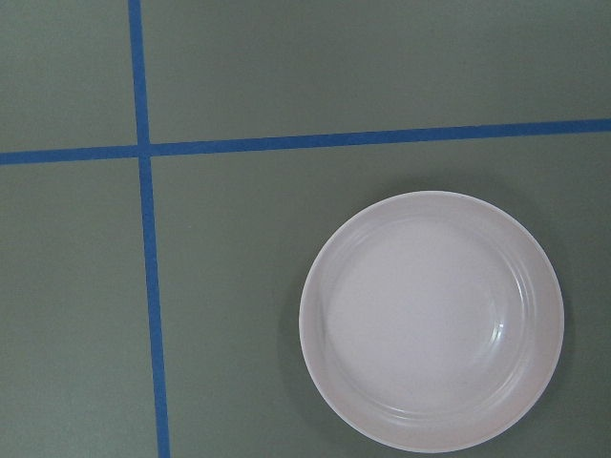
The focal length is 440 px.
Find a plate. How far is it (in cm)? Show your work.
Pixel: (431, 312)
Edge pixels: (299, 321), (562, 321)
Size in the image = 562 − 299 = 263 px
Real size ≈ 20.1 cm
Distance from the camera = focal length × real size ÷ size in the image = 440 × 20.1 ÷ 263 = 33.6 cm
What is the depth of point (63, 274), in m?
0.373
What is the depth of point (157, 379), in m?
0.374
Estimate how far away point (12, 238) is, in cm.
37.3
